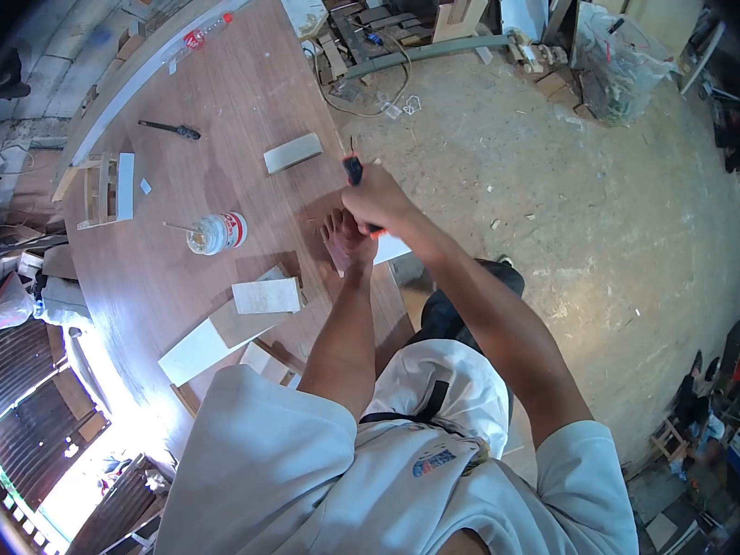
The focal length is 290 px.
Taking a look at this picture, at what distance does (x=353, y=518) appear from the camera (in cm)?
13.0

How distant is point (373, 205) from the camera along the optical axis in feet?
1.051

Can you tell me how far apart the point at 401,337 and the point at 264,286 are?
30.9cm

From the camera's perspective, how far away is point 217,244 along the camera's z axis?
19.46 inches

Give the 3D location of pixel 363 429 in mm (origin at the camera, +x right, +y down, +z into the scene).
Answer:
(-10, 195, 329)

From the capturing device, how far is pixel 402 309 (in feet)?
1.961

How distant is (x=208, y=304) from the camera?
645 millimetres

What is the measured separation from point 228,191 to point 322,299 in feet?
1.102

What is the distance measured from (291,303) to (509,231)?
111.6 centimetres

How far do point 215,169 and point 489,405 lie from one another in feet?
2.560

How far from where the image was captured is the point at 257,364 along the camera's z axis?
2.100 ft

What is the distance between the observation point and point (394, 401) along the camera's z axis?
42.5 centimetres

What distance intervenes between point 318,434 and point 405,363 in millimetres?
301

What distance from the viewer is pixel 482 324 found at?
290 mm

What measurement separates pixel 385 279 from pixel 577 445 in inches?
18.25

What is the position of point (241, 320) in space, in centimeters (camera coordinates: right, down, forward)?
(-29.3, 9.6, 59.9)

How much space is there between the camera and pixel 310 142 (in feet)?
1.688

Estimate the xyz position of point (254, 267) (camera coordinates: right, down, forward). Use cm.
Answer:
(-26.1, -2.4, 60.8)

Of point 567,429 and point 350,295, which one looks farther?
point 350,295
